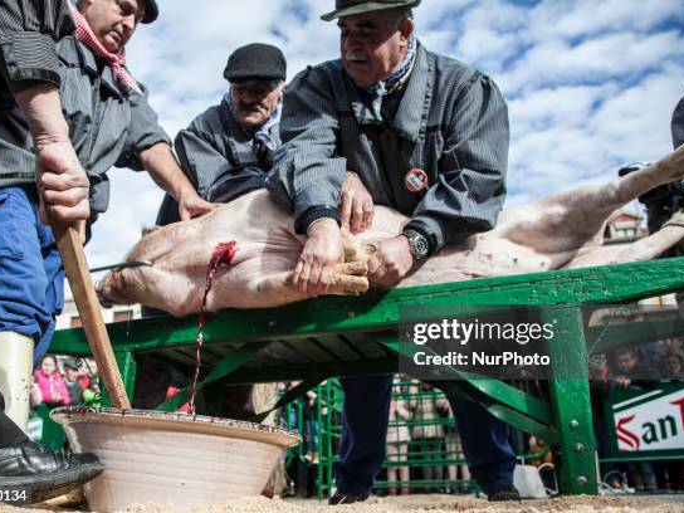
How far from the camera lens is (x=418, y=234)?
308 centimetres

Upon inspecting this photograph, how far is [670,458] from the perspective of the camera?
21.2 ft

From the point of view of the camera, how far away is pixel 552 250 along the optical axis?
136 inches

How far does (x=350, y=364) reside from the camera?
12.3 ft

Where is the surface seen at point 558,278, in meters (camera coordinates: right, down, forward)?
(0.84, 0.08, 2.82)

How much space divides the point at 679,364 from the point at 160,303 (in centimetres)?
581

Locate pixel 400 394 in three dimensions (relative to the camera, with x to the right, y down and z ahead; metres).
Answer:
(0.58, 1.36, 7.17)

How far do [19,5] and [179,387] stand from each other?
2631 mm

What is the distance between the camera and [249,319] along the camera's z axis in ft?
10.6

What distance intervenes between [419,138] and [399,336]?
3.09ft

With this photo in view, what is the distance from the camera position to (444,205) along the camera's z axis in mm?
3147

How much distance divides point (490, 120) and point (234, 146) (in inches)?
60.0

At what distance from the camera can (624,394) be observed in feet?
23.1

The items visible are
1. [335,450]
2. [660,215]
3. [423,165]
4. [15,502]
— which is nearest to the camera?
[15,502]

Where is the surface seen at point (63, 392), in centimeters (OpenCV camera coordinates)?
(-340, 167, 881)

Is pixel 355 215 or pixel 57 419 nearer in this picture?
pixel 57 419

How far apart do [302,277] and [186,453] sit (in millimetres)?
980

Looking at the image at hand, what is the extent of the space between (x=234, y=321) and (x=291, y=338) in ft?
0.87

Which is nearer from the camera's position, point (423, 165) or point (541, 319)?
point (541, 319)

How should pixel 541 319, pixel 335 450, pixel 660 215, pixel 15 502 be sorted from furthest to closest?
pixel 335 450 > pixel 660 215 > pixel 541 319 > pixel 15 502

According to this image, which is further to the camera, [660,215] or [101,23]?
[660,215]

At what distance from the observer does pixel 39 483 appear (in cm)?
185

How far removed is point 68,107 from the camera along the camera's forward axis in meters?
2.93
